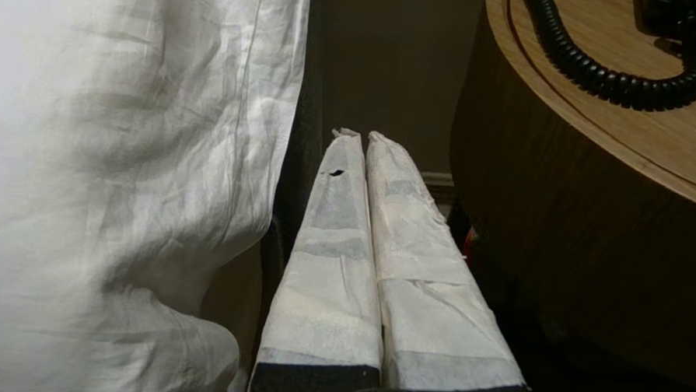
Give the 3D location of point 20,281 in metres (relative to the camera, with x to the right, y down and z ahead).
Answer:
(-0.122, 0.032, 0.181)

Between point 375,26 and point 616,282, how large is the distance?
0.501m

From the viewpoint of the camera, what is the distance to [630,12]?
1.209 feet

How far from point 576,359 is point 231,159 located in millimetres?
697

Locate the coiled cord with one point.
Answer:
(603, 75)

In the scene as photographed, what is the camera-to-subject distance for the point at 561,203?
0.320 m

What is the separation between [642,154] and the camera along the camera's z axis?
0.279m

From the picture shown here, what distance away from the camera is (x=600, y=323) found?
0.350m

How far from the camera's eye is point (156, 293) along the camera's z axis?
0.237 metres

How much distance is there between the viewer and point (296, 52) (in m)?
0.309

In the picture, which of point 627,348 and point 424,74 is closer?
point 627,348

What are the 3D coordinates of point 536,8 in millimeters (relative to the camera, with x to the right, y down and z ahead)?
(134, -134, 360)

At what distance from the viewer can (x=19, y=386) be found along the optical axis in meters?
0.187

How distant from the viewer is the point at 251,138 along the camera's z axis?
0.978 feet

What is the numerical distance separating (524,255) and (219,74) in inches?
9.71

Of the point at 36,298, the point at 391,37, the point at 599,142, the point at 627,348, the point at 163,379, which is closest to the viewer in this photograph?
the point at 36,298

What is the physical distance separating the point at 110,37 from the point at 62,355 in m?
0.138

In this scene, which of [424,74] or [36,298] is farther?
[424,74]
